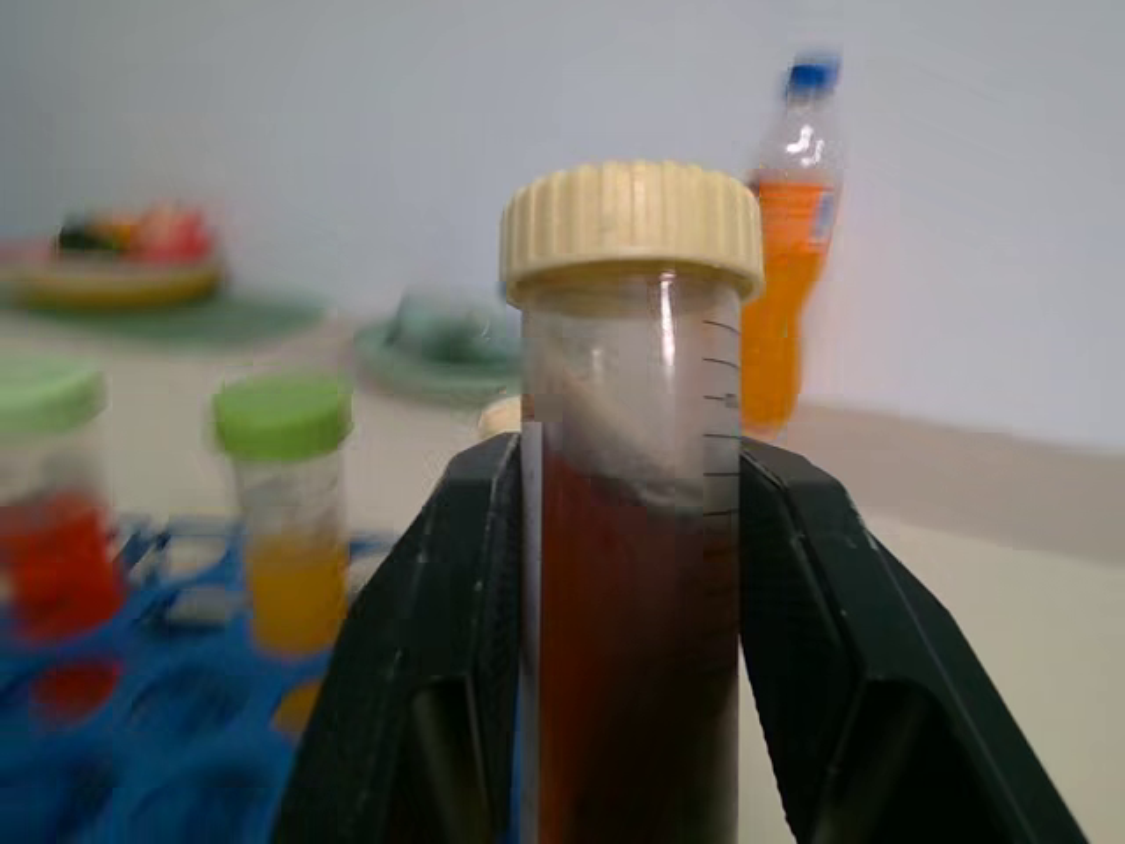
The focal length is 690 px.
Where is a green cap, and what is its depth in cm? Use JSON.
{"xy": [290, 417], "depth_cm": 17.1}
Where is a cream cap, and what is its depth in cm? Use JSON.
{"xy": [670, 211], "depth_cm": 7.3}
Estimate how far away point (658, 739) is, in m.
0.077
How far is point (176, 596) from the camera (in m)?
0.210
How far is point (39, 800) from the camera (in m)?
0.153
